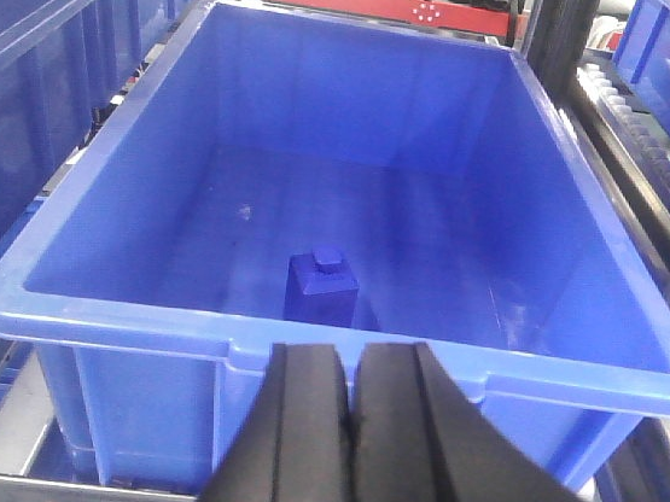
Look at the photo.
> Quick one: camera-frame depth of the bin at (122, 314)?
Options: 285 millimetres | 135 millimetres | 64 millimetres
285 millimetres
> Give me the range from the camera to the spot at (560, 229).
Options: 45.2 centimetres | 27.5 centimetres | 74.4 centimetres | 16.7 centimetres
45.2 centimetres
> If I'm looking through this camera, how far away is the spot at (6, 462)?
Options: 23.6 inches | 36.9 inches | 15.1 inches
15.1 inches
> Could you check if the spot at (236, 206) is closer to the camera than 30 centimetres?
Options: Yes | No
No
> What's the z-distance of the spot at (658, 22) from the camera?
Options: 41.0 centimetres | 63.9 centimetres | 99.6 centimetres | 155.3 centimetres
99.6 centimetres
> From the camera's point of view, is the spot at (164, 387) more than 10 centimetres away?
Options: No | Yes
Yes
